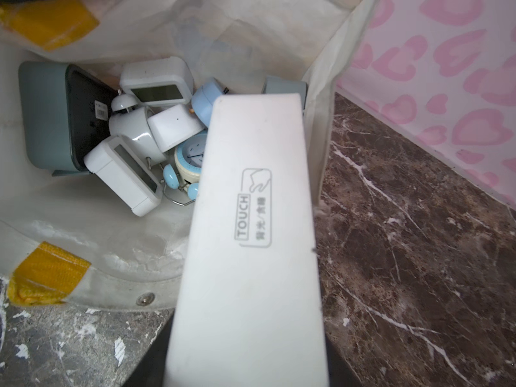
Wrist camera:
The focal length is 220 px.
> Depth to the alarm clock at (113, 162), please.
About 23 cm.
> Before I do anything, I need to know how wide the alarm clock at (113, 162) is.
About 5 cm.
